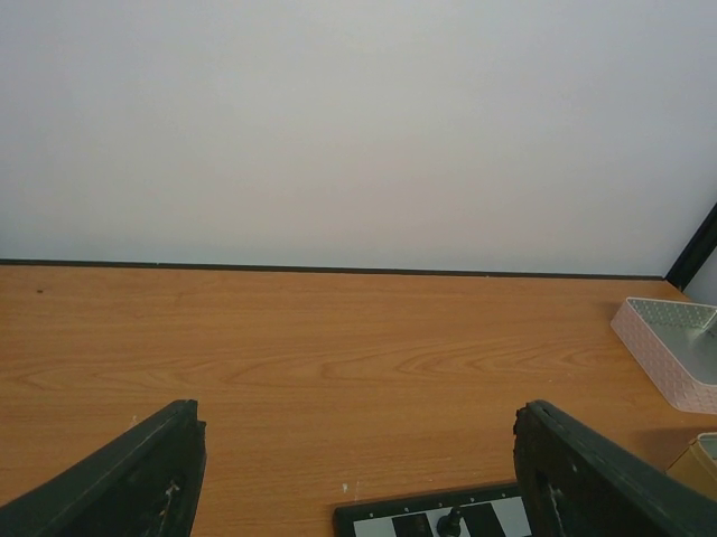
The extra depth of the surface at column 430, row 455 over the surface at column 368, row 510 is 7 centimeters.
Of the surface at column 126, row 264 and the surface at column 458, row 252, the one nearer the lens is the surface at column 126, row 264.
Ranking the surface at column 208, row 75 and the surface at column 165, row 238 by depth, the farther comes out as the surface at column 165, row 238.
